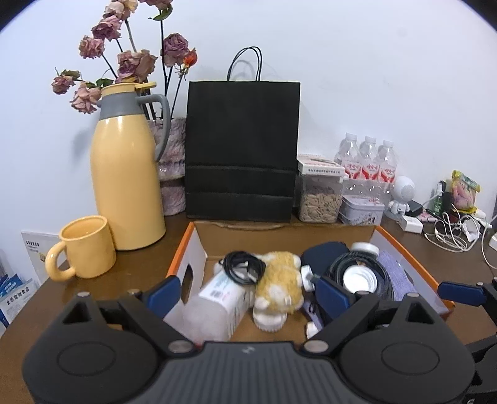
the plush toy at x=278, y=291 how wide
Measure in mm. About 53 mm
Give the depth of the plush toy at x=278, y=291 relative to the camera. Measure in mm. About 241 mm
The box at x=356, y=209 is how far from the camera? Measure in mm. About 512 mm
